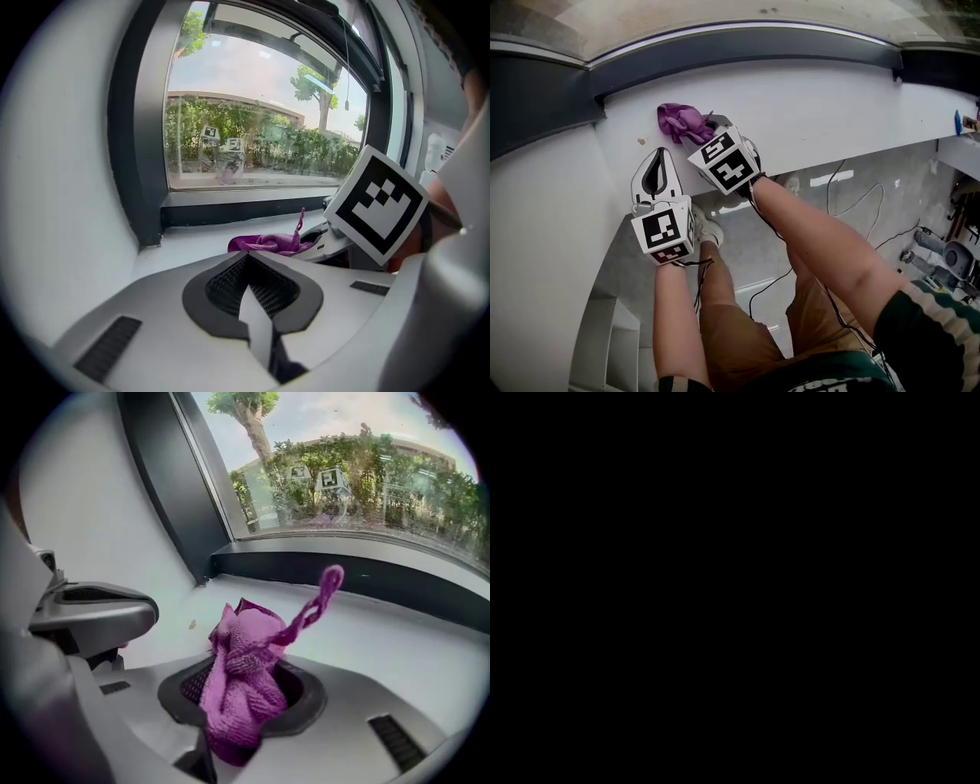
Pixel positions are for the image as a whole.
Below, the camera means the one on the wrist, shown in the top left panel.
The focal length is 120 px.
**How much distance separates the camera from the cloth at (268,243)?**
~0.156 metres

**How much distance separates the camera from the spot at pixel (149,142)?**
~0.144 metres

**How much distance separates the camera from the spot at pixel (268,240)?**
~0.161 metres

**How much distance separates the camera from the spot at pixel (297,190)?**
~0.356 metres

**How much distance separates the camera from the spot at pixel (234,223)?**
~0.264 metres

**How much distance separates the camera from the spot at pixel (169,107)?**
~0.198 metres

